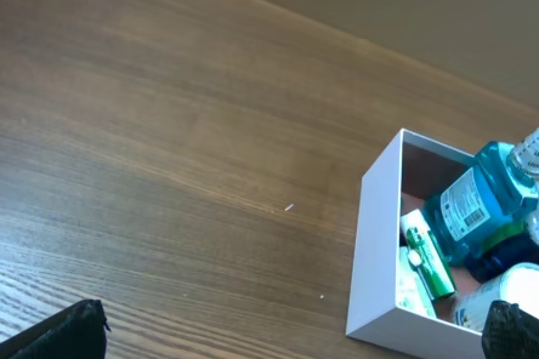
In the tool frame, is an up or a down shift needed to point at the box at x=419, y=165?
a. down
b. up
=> a
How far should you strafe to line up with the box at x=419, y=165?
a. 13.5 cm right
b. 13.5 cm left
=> a
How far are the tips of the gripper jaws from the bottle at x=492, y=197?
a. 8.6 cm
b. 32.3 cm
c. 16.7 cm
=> b
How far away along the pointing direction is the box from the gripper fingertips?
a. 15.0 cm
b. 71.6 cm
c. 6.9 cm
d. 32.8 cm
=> d
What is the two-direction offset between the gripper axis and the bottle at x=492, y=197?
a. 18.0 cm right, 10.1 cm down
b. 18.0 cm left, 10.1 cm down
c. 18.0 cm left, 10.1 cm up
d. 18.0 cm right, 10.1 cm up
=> a
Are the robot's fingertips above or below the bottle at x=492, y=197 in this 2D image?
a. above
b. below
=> b
